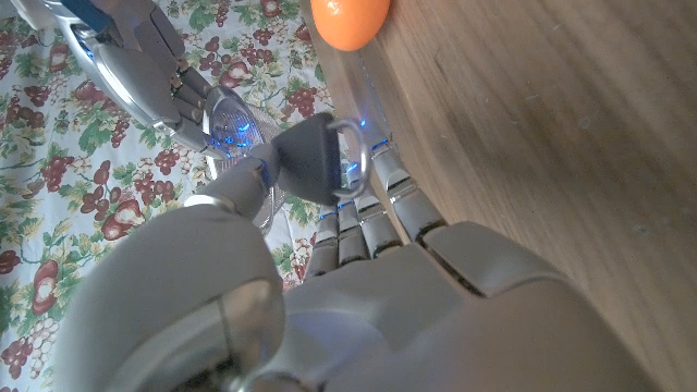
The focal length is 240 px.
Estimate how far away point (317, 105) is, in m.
0.640
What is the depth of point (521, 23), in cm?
11.8
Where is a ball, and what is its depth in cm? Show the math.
Pixel: (349, 20)
Endpoints: (316, 25), (382, 25)
Size in pixels = 382 - 316 = 66 px
Actual size: about 6.1 cm
Distance from the camera = focal length * actual size / size in pixels = 240 * 6.1 / 66 = 22.2 cm
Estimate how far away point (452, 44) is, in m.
0.166
